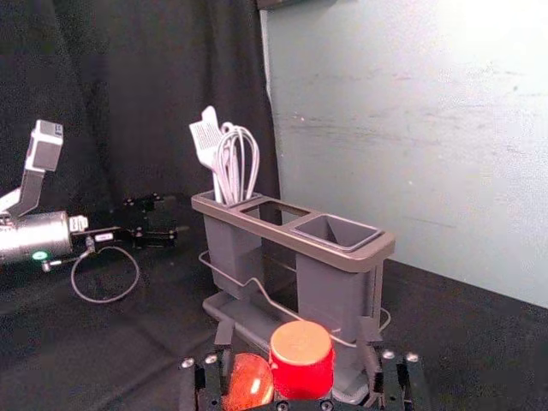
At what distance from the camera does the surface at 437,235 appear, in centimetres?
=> 79.4 cm.
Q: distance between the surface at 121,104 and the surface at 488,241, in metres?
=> 0.904 m.
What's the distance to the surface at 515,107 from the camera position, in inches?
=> 24.4 in.
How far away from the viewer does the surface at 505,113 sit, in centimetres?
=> 63.0 cm.
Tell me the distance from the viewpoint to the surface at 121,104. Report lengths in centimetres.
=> 82.4 cm.
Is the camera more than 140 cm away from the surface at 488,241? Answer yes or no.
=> No.
